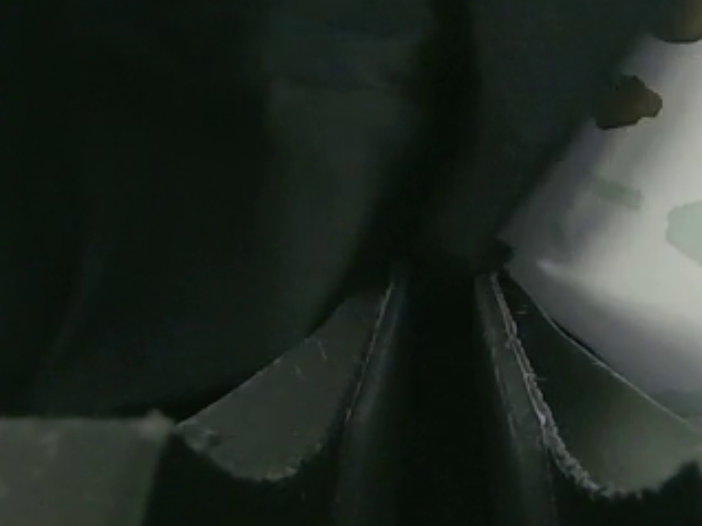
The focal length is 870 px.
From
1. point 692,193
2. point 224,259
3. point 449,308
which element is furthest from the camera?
point 224,259

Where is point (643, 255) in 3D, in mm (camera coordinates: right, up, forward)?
(42, 1, 121)

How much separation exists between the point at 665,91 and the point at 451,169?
0.133 feet

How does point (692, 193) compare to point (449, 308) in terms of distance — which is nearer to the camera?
point (692, 193)

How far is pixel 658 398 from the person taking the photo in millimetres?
129

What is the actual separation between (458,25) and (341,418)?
0.212ft

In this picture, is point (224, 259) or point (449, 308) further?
point (224, 259)

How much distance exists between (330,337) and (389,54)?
54 millimetres

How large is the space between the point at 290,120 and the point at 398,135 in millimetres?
34

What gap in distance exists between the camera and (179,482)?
4.2 centimetres

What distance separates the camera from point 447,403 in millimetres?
156

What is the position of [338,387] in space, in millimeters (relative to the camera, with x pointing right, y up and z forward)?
(-1, -13, 95)

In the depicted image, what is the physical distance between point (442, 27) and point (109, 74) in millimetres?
105

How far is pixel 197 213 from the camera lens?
198 mm

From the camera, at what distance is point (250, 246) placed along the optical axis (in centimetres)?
19.0

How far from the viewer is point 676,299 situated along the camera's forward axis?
0.119 metres

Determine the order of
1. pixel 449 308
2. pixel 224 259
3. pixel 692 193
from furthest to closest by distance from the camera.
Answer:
1. pixel 224 259
2. pixel 449 308
3. pixel 692 193

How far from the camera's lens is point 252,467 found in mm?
71

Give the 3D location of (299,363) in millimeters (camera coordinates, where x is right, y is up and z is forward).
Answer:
(-6, -11, 102)

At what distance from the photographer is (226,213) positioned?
0.192 meters

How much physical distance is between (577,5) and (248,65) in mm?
84

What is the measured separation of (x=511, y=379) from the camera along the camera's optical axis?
0.104 metres
